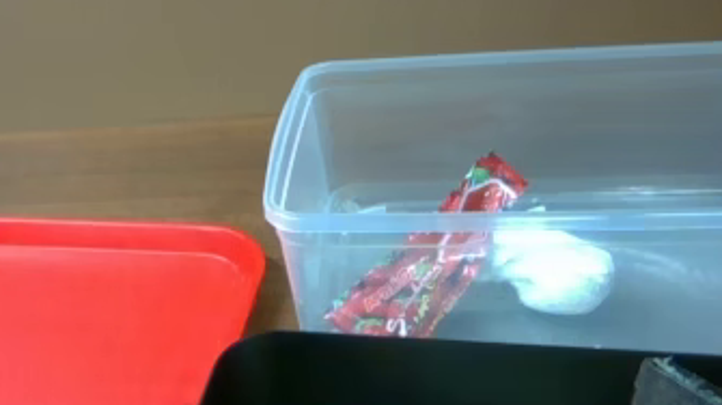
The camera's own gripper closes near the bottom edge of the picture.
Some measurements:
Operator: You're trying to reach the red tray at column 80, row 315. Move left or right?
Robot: I'm going with left.
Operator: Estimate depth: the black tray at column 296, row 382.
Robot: It's about 32.0 cm away.
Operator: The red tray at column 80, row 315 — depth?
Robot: 40.2 cm, roughly.
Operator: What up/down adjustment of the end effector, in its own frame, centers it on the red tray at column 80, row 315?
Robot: It's 19.0 cm down in the gripper's frame.
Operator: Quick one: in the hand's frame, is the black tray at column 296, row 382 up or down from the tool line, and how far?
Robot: Move 16.5 cm down.
